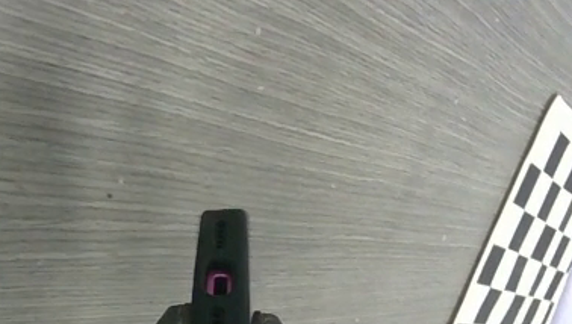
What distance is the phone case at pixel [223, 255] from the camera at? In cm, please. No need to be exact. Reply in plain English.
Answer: Looking through the camera, the phone case at pixel [223, 255] is about 13cm away.
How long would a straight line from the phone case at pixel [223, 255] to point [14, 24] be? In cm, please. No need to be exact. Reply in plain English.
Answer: Taking depth into account, the phone case at pixel [223, 255] and point [14, 24] are 11cm apart.
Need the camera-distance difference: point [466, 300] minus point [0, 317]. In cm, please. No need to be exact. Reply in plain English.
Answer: Seen from the camera, point [466, 300] lies further off than point [0, 317] by about 34cm.
